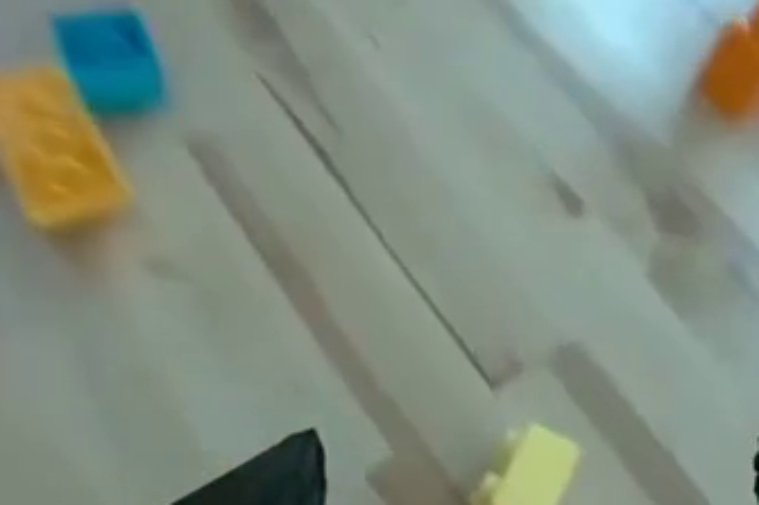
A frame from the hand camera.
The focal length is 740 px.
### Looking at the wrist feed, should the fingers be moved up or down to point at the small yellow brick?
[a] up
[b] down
b

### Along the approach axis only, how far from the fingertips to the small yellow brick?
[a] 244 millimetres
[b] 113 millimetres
b

